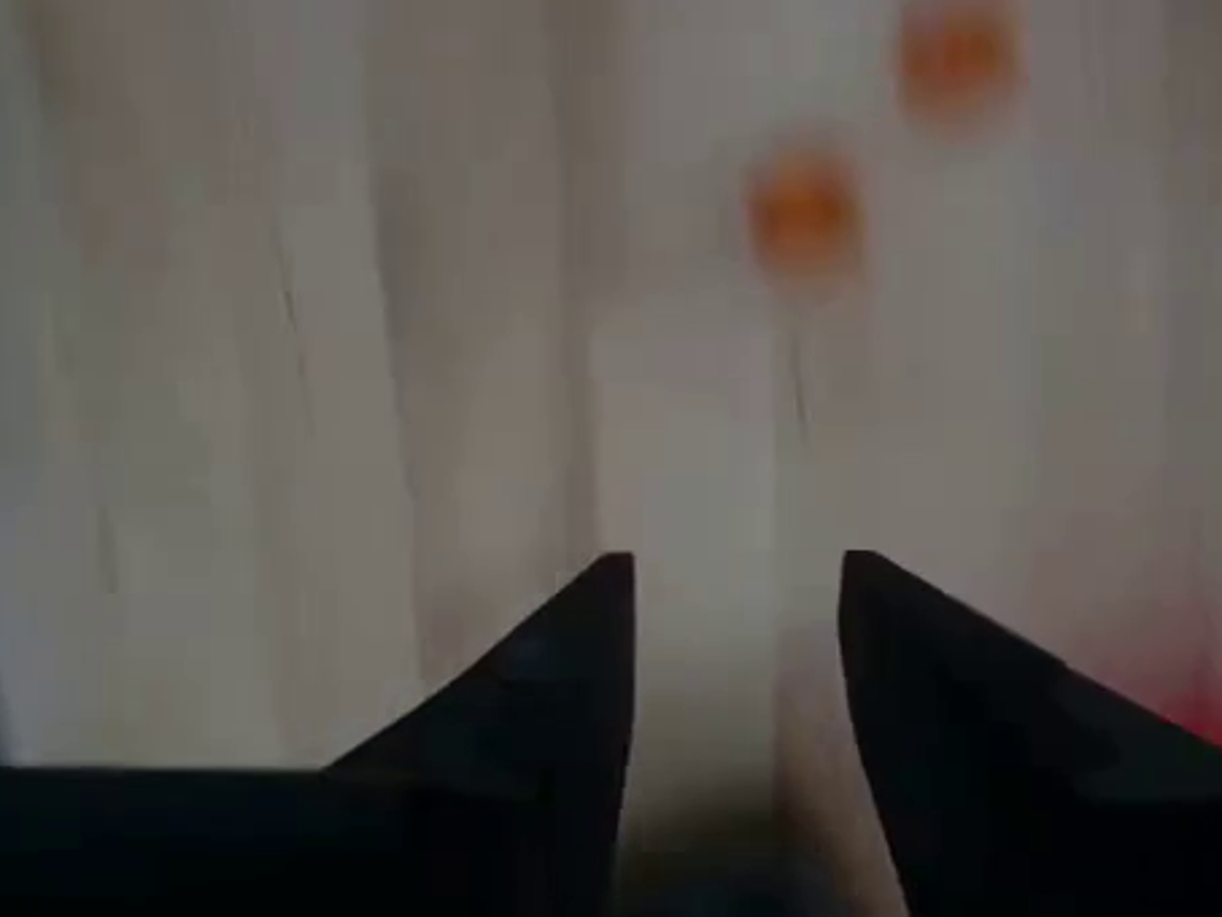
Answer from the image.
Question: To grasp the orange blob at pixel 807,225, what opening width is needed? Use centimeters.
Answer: About 2.2 cm, judging by the image.

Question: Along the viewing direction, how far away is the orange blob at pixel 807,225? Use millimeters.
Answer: The depth is 183 mm.

